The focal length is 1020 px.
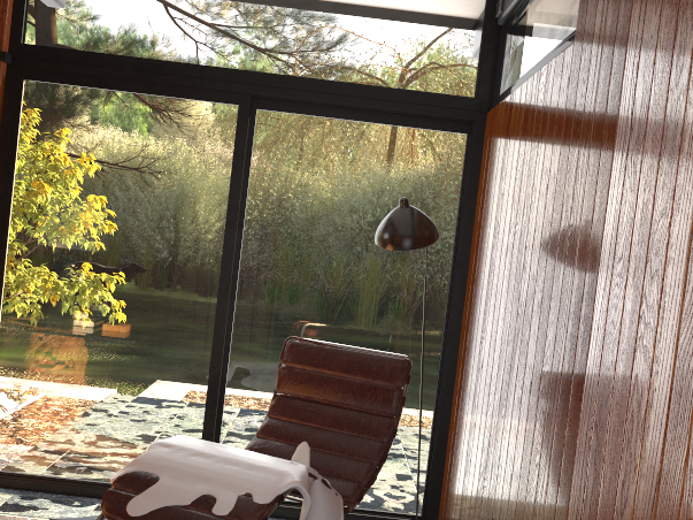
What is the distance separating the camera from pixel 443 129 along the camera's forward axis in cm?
473

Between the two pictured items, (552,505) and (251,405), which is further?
(251,405)

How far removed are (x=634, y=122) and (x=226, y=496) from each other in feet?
5.77

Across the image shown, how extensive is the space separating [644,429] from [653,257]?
0.34 m

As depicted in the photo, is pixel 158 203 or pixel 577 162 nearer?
pixel 577 162

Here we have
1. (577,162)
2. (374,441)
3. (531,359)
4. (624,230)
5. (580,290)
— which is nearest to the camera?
(624,230)

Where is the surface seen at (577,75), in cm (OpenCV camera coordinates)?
(65, -52, 288)

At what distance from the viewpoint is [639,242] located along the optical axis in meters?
2.10

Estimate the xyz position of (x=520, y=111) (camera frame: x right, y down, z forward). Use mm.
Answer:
(642, -550, 3782)

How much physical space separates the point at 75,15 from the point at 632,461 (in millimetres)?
3559

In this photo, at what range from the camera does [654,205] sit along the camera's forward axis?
2.04 m

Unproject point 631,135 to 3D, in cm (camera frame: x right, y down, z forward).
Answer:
(63, -28, 226)

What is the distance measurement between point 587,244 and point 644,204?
435 mm

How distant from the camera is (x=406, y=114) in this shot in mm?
4699

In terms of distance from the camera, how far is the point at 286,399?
4230mm

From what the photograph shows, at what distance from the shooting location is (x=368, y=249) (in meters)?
4.74

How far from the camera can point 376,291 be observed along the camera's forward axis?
4746 millimetres

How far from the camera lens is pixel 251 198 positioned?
473cm

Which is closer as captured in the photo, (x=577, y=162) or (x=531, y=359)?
(x=577, y=162)

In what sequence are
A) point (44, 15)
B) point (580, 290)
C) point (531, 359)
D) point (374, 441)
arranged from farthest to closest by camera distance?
point (44, 15)
point (374, 441)
point (531, 359)
point (580, 290)

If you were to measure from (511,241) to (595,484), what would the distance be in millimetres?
1522

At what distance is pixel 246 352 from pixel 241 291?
285 millimetres

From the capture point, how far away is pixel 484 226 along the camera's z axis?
4.34 m
